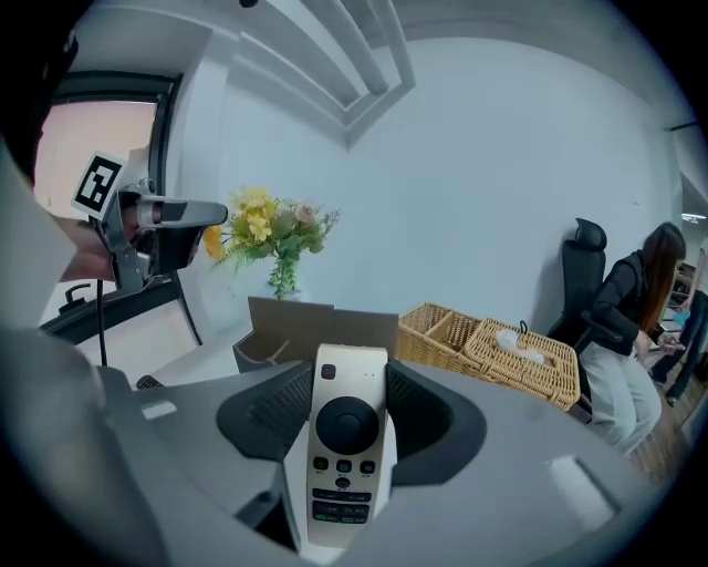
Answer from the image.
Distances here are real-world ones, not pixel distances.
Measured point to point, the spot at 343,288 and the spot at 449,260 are 74.8 cm apart.
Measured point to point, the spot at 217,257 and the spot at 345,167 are 111.6 cm apart.
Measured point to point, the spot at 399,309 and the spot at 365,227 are 63.2 cm apart.
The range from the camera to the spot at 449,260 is 95.7 cm.
